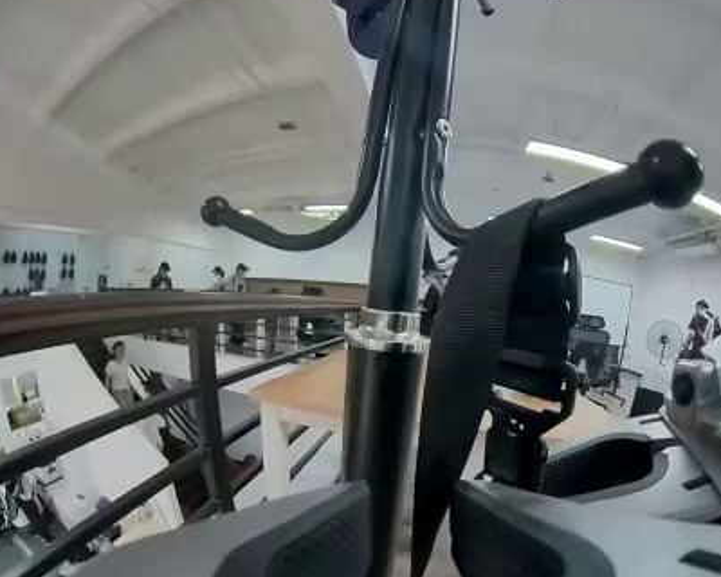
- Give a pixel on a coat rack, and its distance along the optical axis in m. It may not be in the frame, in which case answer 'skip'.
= (x=386, y=410), 0.13 m
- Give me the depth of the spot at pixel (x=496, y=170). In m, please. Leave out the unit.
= 4.06
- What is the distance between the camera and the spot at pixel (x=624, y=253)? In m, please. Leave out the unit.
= 4.29
